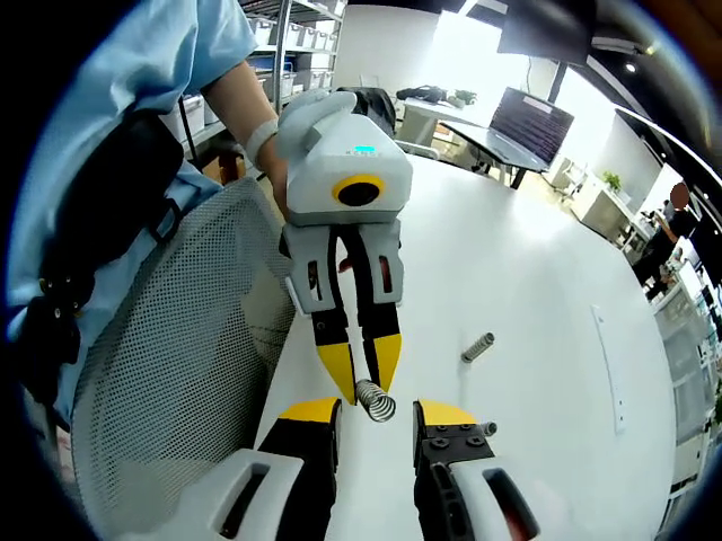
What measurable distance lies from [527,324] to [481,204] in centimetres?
33.7

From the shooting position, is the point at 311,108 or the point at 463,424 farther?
the point at 311,108

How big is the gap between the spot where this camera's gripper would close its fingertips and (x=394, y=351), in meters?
0.04

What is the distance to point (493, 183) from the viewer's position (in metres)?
0.65

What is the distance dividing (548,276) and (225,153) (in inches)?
73.74

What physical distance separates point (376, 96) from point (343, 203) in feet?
4.50

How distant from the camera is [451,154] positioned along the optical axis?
9.903 feet

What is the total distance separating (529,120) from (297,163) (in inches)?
37.42

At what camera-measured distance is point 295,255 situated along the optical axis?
154mm

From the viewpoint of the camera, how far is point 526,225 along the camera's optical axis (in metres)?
0.52

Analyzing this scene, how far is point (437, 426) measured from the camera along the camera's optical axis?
79 mm

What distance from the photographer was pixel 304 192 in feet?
0.39

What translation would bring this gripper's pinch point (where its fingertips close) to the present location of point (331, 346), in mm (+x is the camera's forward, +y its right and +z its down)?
(25, -30, -22)

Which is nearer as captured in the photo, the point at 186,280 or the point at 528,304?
the point at 186,280

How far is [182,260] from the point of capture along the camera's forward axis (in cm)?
17.6

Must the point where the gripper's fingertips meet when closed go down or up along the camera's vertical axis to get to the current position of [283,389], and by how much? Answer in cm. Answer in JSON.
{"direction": "down", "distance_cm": 4.8}

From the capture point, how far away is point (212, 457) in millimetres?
170

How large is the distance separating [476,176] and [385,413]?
29.29 inches

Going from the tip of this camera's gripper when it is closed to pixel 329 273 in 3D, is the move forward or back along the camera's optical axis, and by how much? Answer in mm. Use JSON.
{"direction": "forward", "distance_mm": 35}

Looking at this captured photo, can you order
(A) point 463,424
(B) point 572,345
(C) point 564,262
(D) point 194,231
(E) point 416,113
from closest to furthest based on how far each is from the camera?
(A) point 463,424
(D) point 194,231
(B) point 572,345
(C) point 564,262
(E) point 416,113

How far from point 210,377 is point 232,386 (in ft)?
0.11

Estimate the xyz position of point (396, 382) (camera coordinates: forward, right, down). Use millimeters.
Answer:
(249, 28, 107)

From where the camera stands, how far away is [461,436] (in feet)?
0.23

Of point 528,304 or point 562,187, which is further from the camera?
point 562,187

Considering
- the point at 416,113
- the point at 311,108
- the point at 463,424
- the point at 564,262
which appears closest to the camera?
the point at 463,424

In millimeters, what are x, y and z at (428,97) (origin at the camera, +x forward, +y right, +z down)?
(2207, 698, -2318)

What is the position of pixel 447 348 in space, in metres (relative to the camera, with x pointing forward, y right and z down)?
(0.282, 0.095, 0.079)
